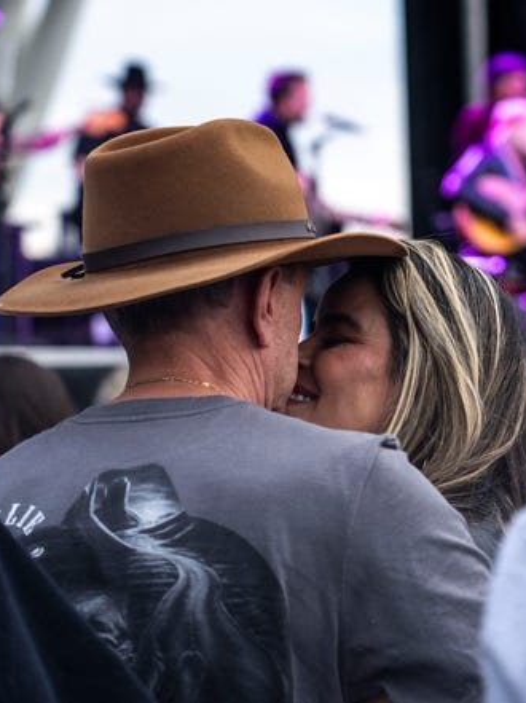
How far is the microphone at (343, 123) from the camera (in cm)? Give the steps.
Edge pixels: (324, 121), (362, 126)
Real span parallel to the image plane ≈ 26.5 cm
Span in the image = sqrt((362 - 324)^2 + (126 - 121)^2) = 38 px
Focal length ≈ 1540 px
Depth = focal length * real span / span in the image = 1540 * 26.5 / 38 = 1073.9 cm
